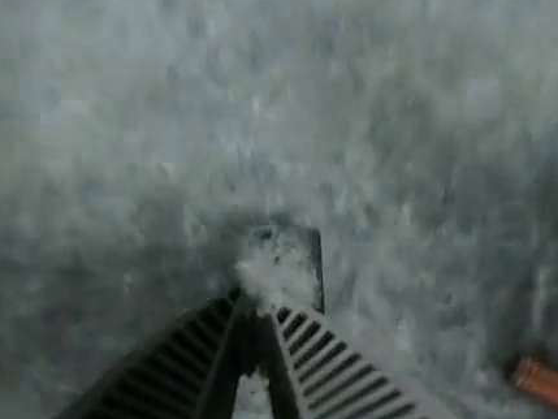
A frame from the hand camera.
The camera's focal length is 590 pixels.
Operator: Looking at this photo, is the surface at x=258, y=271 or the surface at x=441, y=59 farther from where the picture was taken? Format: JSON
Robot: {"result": "surface at x=441, y=59"}
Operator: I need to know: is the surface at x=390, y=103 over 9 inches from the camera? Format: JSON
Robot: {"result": false}
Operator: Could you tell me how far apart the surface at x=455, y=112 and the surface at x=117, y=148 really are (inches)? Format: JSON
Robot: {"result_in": 3.7}
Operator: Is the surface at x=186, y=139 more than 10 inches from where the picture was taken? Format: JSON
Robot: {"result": false}
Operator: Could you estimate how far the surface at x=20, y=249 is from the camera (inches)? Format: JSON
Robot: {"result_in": 6.5}
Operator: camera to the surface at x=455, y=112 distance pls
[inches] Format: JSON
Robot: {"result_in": 6.2}
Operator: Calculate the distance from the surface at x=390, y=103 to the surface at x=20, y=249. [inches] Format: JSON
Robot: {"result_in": 4.3}
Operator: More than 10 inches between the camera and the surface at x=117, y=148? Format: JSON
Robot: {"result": false}
